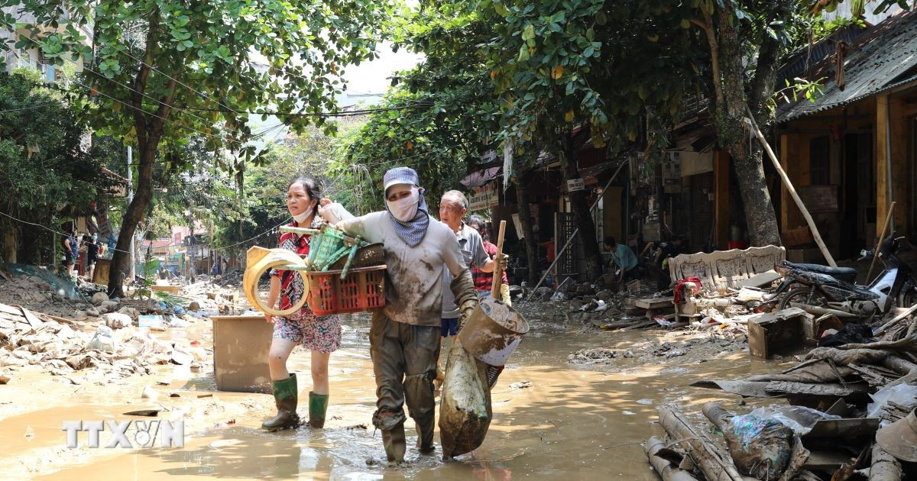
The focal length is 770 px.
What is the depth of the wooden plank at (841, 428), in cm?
366.4
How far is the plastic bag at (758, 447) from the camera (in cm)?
344.1
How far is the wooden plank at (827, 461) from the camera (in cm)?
353.3
